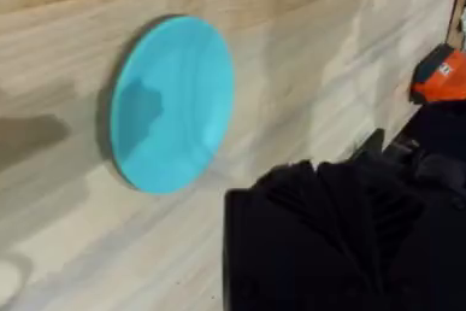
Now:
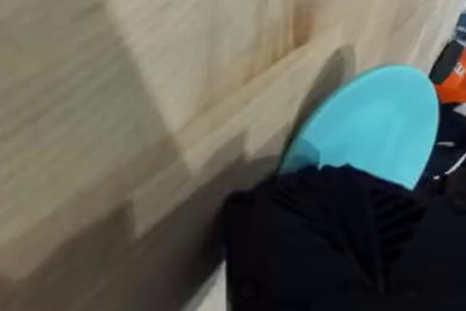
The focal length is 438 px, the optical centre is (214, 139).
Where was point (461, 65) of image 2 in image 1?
[447, 65]
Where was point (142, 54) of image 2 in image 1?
out of view
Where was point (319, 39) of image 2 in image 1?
out of view
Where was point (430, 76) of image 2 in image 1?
[413, 77]
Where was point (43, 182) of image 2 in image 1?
out of view
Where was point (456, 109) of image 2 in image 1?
out of view
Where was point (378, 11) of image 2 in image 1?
out of view
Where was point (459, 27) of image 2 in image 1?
out of view
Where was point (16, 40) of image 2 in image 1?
out of view
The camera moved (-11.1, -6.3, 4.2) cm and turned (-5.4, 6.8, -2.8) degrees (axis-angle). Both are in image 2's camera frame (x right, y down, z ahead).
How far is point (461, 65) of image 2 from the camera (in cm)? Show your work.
In image 1: (447, 65)
Lens distortion: small
With the camera's turn undone = (447, 65) rotated by (5.4, -6.8, 2.8) degrees = (392, 37)
Shift in x = 392 - 461 = -69 px
Pixels from centre = 392 - 214 = 178 px
Depth = (focal length * move right - pixels from centre * move ahead) / shift = (438 * (-11.1) - 178 * 4.2) / (-69) = (-4861.8 - 747.6) / (-69) = -5609.4 / (-69) = 81.3 cm
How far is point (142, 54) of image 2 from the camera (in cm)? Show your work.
In image 1: out of view, so can't triangulate
Depth by eye: about 8.6 cm
